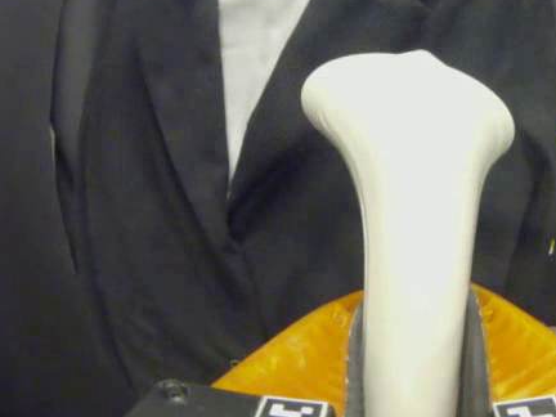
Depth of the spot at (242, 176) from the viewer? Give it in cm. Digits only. 28.0
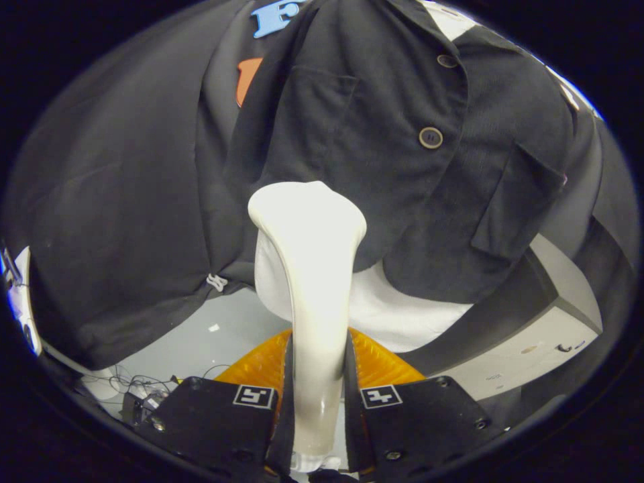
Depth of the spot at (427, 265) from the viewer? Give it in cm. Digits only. 21.4
